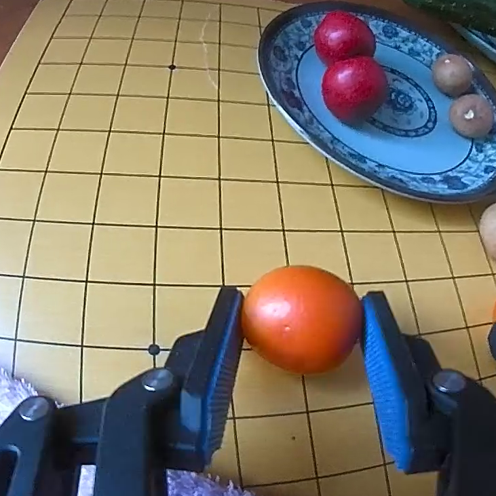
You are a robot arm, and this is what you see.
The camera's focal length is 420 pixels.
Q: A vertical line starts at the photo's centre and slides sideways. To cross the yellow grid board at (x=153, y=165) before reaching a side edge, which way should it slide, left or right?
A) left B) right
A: A
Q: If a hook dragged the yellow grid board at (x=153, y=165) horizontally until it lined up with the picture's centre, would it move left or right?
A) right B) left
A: A
